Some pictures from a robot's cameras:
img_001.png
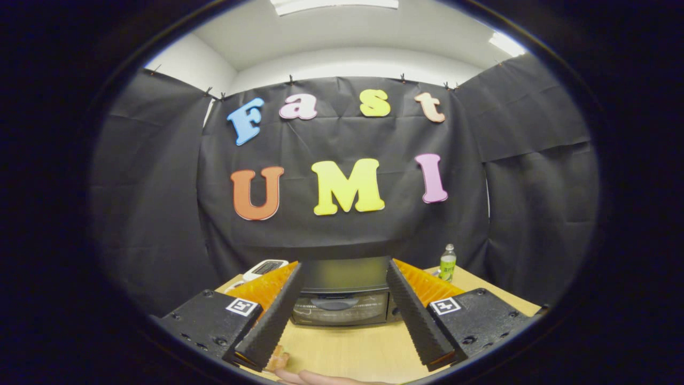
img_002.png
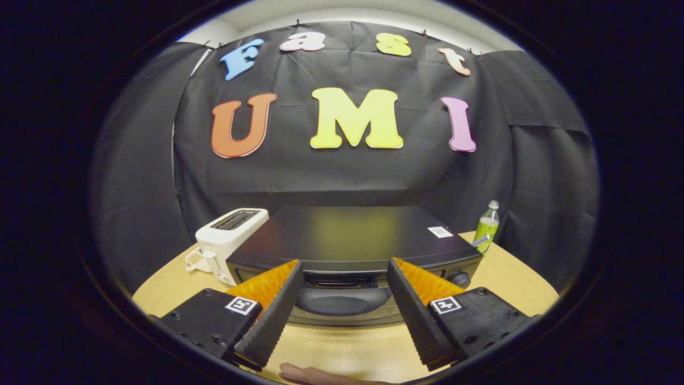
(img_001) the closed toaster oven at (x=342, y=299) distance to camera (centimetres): 34.0
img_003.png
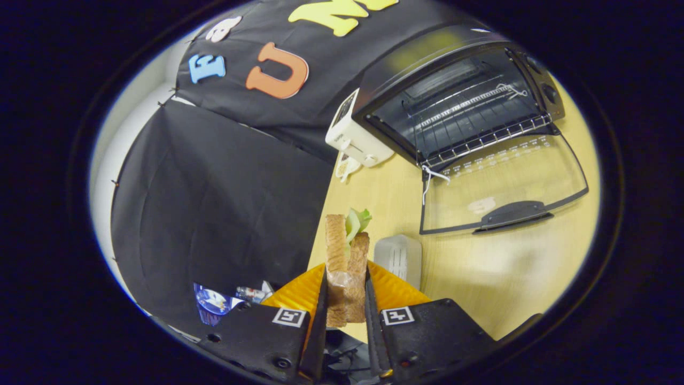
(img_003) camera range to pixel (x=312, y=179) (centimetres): 90.7
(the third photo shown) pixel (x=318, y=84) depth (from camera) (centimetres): 54.8
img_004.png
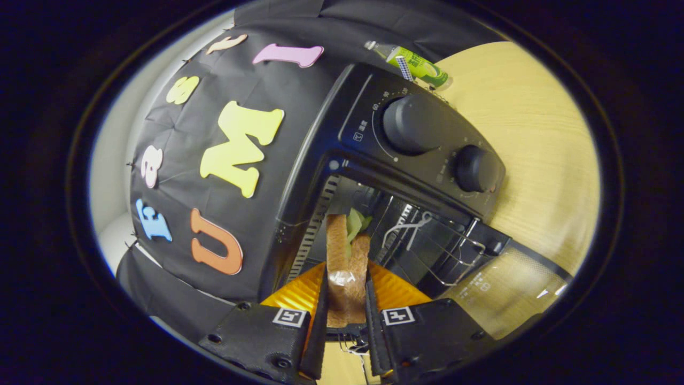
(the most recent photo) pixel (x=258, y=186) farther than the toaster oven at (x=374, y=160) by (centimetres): 46.8
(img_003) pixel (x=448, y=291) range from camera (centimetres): 17.9
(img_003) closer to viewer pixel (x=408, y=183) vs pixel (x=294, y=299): pixel (x=294, y=299)
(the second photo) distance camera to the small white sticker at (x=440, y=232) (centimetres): 23.8
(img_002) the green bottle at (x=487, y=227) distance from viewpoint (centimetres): 33.4
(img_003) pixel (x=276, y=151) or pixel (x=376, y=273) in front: pixel (x=376, y=273)
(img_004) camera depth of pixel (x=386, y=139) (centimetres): 7.7
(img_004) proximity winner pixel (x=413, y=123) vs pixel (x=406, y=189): pixel (x=413, y=123)
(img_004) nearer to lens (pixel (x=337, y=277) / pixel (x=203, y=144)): pixel (x=337, y=277)
